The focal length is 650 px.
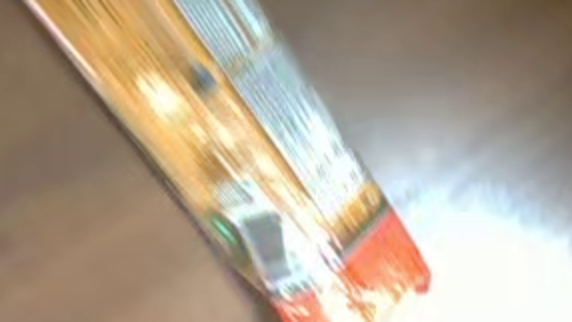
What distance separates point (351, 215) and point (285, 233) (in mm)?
34

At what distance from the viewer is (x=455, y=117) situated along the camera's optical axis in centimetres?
34.4

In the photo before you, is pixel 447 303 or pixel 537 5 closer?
pixel 537 5

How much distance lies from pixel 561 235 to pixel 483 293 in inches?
2.31

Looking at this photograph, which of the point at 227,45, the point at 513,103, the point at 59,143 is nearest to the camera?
the point at 227,45

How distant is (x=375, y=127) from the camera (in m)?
0.334

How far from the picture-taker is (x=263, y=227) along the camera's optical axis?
0.291 m

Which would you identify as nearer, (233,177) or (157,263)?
(233,177)

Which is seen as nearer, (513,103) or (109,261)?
(109,261)

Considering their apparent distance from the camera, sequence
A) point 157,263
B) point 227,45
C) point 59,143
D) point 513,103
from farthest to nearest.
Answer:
1. point 513,103
2. point 157,263
3. point 59,143
4. point 227,45

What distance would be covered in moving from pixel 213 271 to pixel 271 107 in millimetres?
98

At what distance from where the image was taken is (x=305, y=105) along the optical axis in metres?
0.290

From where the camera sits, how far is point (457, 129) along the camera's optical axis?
346 mm

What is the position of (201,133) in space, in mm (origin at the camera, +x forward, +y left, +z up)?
(277, 36, 12)

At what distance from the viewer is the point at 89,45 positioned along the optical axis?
263 mm

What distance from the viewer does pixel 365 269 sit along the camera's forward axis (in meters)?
0.310

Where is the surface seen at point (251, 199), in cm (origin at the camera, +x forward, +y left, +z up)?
(28.7, 1.5, -1.7)

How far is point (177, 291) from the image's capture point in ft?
1.079

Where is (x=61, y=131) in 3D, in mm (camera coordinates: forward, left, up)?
(297, 101, 14)

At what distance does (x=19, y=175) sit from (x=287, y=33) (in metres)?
0.139

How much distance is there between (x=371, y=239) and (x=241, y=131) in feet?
0.279

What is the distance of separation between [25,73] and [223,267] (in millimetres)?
131

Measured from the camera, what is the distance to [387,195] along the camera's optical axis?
1.130ft
